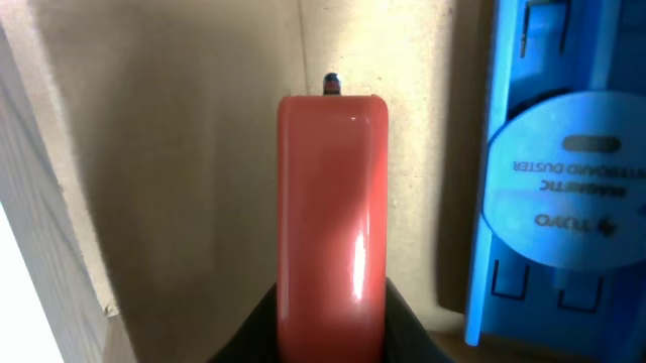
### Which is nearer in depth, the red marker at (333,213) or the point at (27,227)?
That would be the red marker at (333,213).

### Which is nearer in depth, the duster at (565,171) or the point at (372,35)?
That would be the duster at (565,171).

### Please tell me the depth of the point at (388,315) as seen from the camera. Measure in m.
0.071 m or so.

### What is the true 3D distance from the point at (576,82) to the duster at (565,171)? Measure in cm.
Close to 2.6 cm.

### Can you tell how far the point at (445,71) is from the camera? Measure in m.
The point at (445,71) sits about 0.122 m away.

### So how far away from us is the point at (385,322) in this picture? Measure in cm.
Maybe 6.8 cm.

